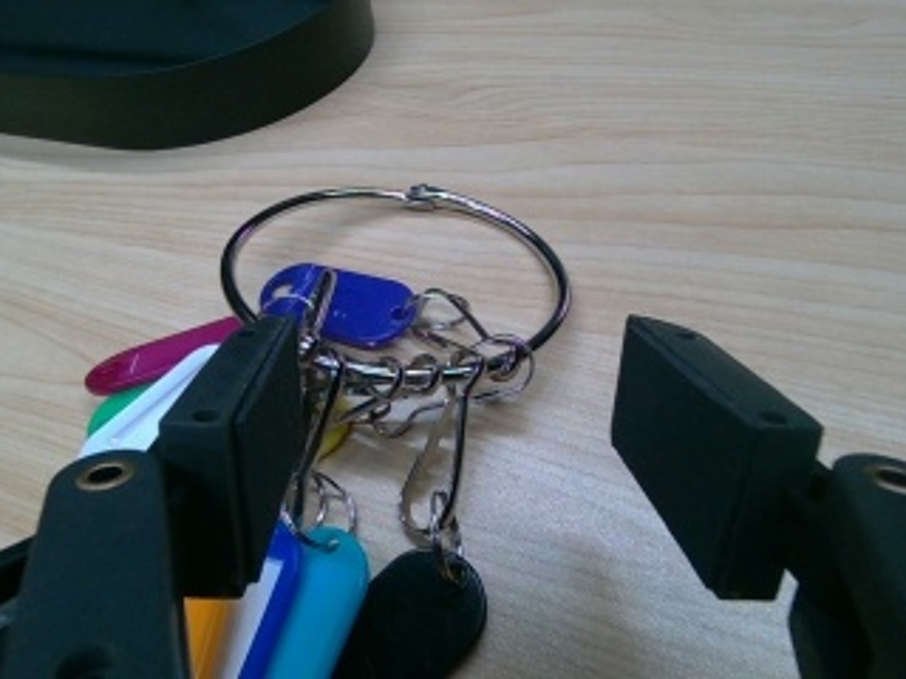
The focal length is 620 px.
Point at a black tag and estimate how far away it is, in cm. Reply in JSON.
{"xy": [420, 621], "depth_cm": 11.0}
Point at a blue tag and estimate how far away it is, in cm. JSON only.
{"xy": [372, 312], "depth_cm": 15.7}
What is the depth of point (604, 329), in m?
0.154
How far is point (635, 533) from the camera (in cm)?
12.1
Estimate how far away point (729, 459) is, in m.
0.071
